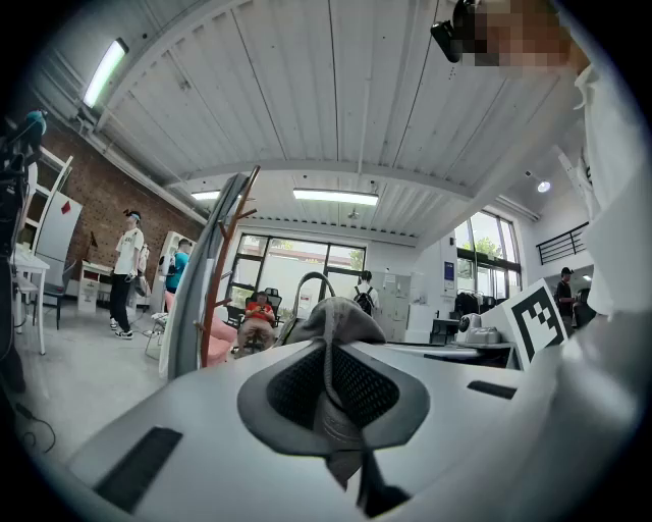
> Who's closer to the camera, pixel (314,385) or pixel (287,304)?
Pixel (314,385)
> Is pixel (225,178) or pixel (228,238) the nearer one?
Pixel (228,238)
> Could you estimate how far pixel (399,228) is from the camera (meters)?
3.33 meters
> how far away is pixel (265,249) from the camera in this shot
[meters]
3.94 meters
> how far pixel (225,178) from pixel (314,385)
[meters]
3.31 meters
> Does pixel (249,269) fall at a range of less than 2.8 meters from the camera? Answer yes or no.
No
